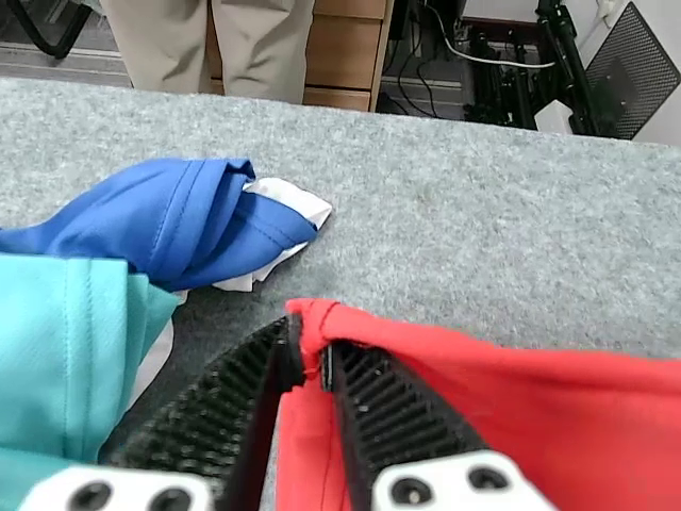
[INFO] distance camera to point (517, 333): 253 mm
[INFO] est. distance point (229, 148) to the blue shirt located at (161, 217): 124 mm
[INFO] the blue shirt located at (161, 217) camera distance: 217 mm
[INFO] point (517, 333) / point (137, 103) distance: 297 mm
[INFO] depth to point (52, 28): 1394 mm
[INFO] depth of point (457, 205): 298 mm
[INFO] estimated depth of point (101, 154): 328 mm
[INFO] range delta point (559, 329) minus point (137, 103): -100 mm
